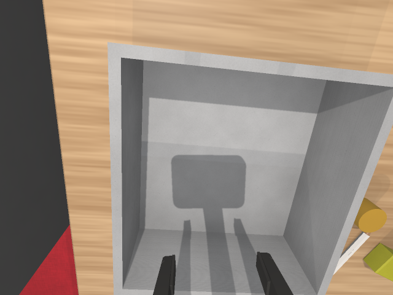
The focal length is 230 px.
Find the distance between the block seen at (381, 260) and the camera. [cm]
25.5 cm
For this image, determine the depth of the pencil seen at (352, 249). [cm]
26.0 cm
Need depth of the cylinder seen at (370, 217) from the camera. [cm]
22.7 cm
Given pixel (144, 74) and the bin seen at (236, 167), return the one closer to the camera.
pixel (144, 74)
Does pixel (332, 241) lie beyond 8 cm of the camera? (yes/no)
yes
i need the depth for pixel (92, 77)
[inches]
7.5 in
